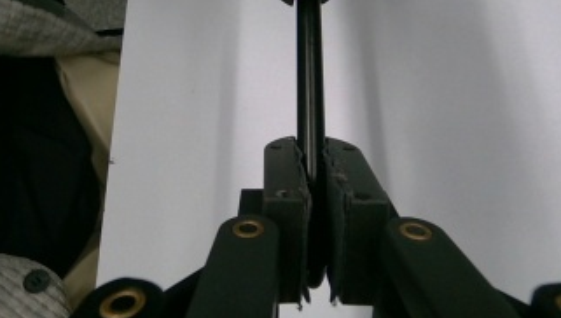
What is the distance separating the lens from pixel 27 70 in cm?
30.2

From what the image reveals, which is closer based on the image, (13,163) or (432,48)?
(432,48)

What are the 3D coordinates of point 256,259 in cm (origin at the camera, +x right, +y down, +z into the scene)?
(-0.4, 1.6, 6.3)

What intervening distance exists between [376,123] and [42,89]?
270 mm

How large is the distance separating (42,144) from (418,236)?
312 mm

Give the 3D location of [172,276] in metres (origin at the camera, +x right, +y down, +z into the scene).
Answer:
(-0.052, 0.056, 0.183)

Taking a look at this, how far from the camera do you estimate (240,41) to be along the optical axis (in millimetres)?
219

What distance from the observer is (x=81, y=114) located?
31.6 cm

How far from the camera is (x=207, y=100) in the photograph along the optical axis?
0.209 m

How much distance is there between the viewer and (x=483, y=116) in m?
0.201

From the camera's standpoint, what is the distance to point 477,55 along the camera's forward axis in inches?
8.32

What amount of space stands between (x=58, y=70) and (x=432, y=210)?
1.011ft

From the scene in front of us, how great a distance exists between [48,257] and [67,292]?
0.030 m

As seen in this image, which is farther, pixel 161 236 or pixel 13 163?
pixel 13 163

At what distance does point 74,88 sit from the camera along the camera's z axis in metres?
0.315

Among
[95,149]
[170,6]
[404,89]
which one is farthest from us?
[95,149]

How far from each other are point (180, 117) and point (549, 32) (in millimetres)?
213

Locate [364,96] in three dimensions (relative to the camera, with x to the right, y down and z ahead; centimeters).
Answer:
(4.6, -3.4, 20.6)

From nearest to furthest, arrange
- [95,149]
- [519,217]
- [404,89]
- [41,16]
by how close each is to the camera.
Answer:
[519,217] → [404,89] → [41,16] → [95,149]

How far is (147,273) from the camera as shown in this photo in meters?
0.184

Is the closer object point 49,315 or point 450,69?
point 450,69

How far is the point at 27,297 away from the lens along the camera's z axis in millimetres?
243

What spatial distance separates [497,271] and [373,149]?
0.079 m
